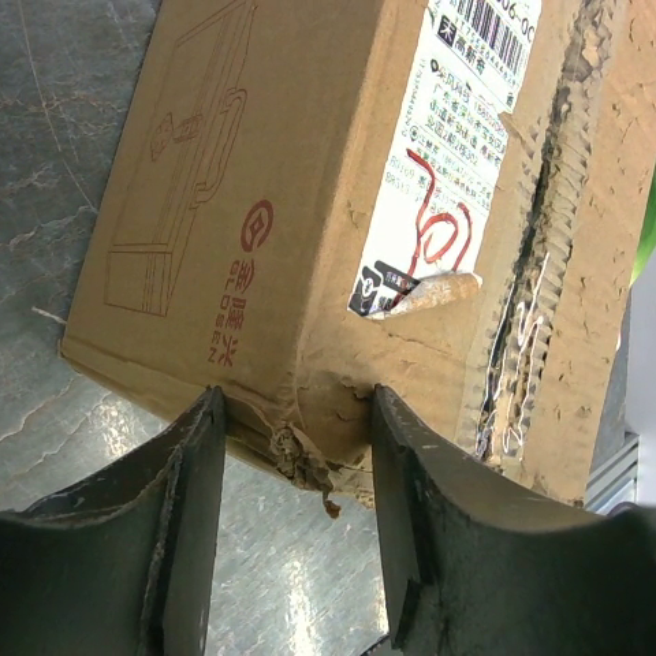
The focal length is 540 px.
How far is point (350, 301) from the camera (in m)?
0.14
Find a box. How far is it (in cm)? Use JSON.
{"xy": [327, 156], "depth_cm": 13.3}
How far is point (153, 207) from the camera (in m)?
0.21
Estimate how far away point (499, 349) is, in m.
0.18
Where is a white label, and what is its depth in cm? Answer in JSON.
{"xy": [429, 217], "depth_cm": 15.2}
